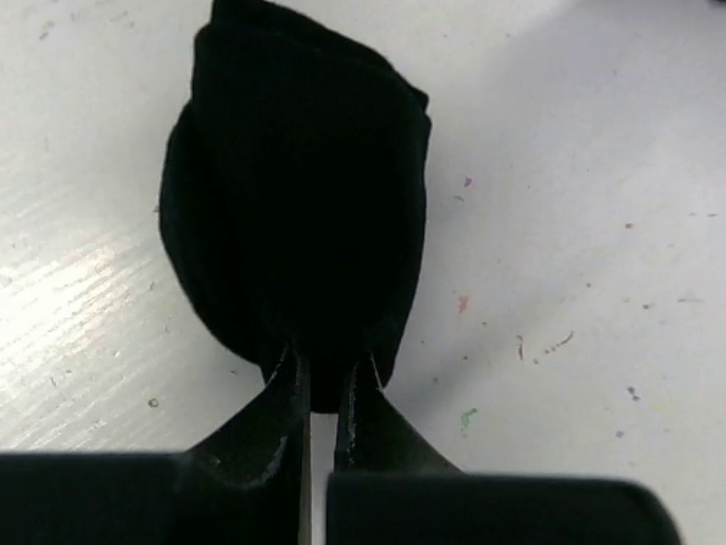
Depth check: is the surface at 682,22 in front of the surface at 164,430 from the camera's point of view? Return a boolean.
False

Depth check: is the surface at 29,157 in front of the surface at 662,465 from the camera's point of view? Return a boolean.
True

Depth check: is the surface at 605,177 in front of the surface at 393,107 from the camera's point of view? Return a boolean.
False

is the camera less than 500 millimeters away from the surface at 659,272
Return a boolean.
True

